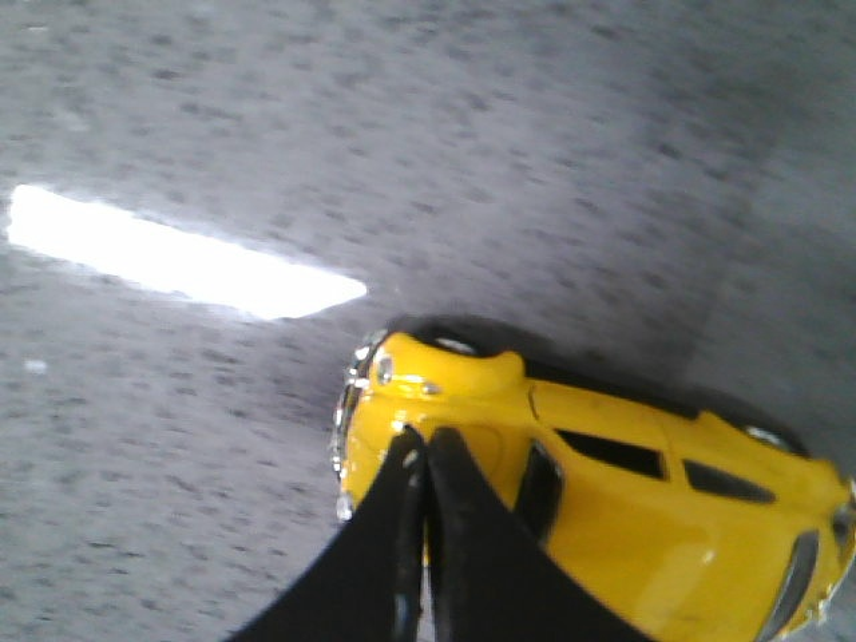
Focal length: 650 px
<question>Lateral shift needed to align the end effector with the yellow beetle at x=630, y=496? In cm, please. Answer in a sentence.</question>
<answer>The lateral offset of the yellow beetle at x=630, y=496 from the gripper fingertips is 3.4cm right.</answer>
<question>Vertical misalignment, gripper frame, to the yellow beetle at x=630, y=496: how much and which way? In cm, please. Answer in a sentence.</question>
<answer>The vertical component of the yellow beetle at x=630, y=496's offset from the gripper axis, in the wrist image, is 0.2cm down.</answer>
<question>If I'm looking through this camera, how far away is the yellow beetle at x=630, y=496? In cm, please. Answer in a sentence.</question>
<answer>In camera coordinates, the yellow beetle at x=630, y=496 has a depth of 11.7cm.</answer>
